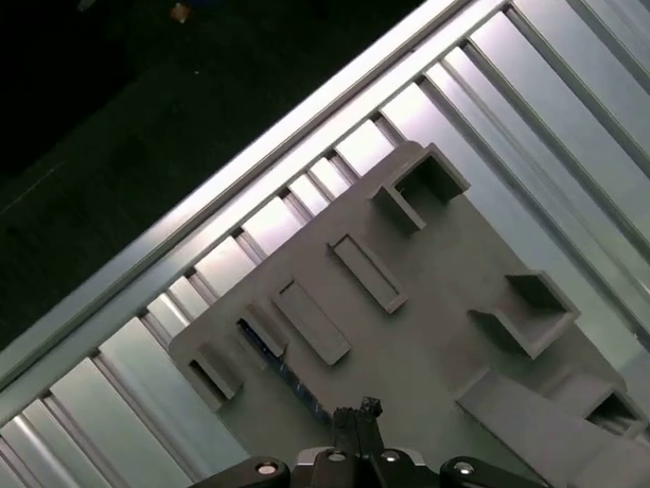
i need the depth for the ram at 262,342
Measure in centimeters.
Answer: Around 23.9 centimeters
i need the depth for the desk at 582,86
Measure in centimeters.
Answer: Around 28.3 centimeters
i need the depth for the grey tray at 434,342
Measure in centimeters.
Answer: Around 26.2 centimeters
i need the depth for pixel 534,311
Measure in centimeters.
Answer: Around 25.8 centimeters
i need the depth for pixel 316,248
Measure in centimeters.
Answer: Around 26.5 centimeters
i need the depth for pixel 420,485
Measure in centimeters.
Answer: Around 10.0 centimeters
